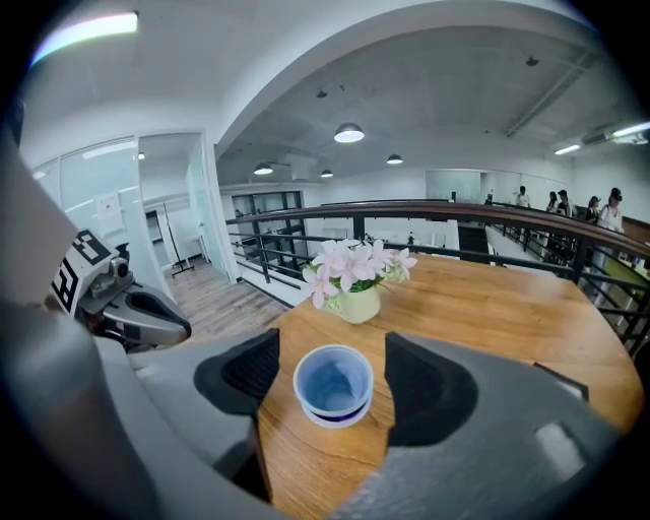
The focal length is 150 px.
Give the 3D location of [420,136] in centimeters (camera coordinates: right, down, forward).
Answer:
(293.4, -379.5, 368.0)

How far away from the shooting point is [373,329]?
0.988ft

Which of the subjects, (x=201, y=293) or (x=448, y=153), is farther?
(x=448, y=153)

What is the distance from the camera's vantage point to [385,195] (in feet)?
18.452

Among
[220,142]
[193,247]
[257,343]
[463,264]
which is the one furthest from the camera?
[193,247]

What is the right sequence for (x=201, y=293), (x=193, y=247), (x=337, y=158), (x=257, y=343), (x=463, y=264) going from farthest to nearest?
(x=337, y=158), (x=193, y=247), (x=201, y=293), (x=463, y=264), (x=257, y=343)

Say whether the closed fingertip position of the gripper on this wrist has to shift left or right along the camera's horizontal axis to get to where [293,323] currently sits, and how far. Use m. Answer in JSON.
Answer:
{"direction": "left", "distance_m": 0.075}

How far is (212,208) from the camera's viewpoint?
1.854 m

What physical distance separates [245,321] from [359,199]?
6133 mm

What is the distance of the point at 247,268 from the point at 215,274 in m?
0.795

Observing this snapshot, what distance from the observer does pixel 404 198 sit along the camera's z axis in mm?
5311

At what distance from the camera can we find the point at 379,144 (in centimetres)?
444.4

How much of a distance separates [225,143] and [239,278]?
211.8 cm

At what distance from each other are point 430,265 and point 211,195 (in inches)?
101.37

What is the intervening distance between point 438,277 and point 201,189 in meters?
2.989

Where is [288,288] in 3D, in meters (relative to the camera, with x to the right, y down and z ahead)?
(-0.469, 0.389, 1.792)

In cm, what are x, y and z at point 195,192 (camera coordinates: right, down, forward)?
(-242.0, -117.2, 217.3)

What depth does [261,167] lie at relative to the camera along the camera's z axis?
3.789 meters

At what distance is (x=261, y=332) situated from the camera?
76 millimetres

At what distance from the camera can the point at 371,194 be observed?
5888mm

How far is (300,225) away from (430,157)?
5856 mm

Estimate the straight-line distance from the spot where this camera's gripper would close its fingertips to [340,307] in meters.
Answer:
0.230

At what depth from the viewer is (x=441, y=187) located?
4.488 meters

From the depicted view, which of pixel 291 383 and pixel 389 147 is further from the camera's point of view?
pixel 389 147

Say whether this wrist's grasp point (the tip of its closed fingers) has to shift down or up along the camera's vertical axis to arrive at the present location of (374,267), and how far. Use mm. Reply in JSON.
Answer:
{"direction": "up", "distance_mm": 34}

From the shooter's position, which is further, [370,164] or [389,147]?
[370,164]

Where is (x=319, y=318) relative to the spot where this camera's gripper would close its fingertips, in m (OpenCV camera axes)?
(-0.013, 0.094, 0.243)
